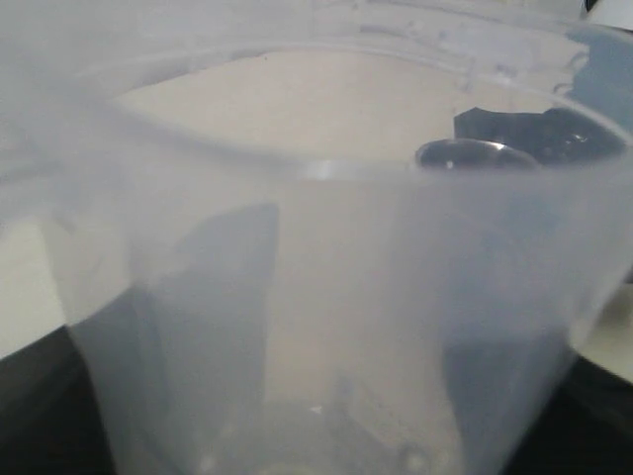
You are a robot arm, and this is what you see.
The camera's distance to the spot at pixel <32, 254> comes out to 10.7 inches.
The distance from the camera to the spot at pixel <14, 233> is 11.1 inches.
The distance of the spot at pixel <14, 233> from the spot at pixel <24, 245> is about 0.5 inches.
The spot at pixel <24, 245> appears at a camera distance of 10.9 inches.
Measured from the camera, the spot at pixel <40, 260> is 10.5 inches away.
